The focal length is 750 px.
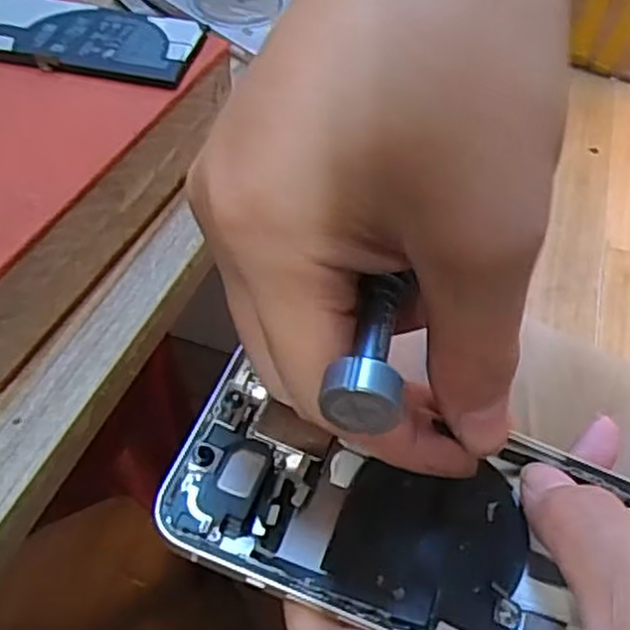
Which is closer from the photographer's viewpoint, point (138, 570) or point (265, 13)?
point (265, 13)

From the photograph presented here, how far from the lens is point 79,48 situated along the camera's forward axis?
0.285 meters

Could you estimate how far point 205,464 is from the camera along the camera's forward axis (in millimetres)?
208

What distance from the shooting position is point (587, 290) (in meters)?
1.311

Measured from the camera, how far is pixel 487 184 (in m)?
0.148

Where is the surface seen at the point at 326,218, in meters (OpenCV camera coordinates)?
(0.002, -0.019, 0.151)

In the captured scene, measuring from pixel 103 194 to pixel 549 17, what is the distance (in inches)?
6.27

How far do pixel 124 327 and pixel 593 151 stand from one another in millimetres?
1529

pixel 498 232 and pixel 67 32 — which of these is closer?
pixel 498 232

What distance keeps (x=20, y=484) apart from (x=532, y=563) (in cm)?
14.6

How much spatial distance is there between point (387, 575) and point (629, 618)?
6.3 cm

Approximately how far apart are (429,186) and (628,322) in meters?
1.191

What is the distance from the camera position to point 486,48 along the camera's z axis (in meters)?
0.143

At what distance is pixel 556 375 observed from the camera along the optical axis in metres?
0.436

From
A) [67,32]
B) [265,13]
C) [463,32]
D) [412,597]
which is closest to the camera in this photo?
[463,32]

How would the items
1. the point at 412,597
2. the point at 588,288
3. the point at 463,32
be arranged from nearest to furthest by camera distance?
the point at 463,32
the point at 412,597
the point at 588,288

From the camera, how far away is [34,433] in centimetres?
22.4

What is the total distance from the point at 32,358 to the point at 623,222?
1.400m

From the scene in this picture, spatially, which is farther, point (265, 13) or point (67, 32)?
point (265, 13)

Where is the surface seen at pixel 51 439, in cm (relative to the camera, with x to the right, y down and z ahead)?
(-7.7, 3.6, 22.4)

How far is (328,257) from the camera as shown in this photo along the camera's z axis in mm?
155

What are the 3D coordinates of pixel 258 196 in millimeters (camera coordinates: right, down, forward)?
(-11, -24, 150)

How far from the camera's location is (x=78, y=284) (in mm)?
258
